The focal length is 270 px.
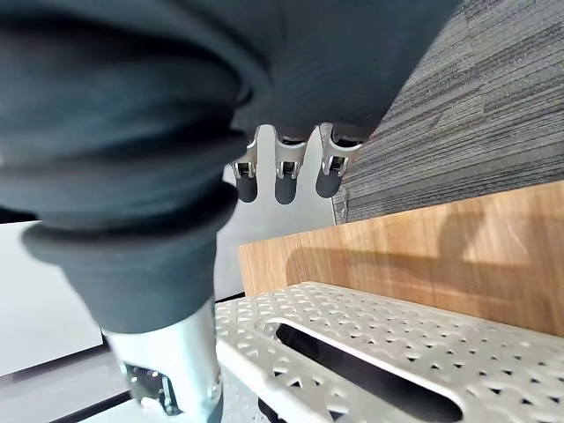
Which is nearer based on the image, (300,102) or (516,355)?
(300,102)

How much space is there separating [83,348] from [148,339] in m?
0.444

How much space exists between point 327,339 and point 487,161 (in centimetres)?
49.1

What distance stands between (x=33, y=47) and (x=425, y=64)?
0.635 metres

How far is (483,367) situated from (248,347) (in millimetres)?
101

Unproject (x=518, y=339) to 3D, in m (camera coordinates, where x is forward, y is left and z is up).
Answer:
(0.117, -0.108, -0.053)

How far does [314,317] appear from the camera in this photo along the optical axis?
0.175m

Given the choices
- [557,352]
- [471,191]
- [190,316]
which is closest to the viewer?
[190,316]

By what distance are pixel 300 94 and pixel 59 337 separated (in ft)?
1.592

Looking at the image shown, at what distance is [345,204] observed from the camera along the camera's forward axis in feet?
2.372

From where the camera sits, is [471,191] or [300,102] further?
[471,191]

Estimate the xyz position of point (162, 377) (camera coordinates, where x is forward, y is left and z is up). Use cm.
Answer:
(6.8, 2.9, -4.0)

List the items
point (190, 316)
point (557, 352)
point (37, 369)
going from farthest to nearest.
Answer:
point (37, 369) > point (557, 352) > point (190, 316)

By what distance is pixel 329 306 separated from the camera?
0.194 metres

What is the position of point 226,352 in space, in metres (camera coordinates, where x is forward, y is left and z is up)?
(0.133, 0.025, -0.065)

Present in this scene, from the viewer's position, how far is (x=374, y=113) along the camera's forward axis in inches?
3.11

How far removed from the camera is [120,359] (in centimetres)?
6.6

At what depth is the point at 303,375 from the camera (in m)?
0.108

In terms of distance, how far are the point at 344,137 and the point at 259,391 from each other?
0.110 metres

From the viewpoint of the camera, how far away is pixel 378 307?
0.588 feet

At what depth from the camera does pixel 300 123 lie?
0.259 feet

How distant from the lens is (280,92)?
65 millimetres

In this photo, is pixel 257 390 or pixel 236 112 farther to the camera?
pixel 257 390
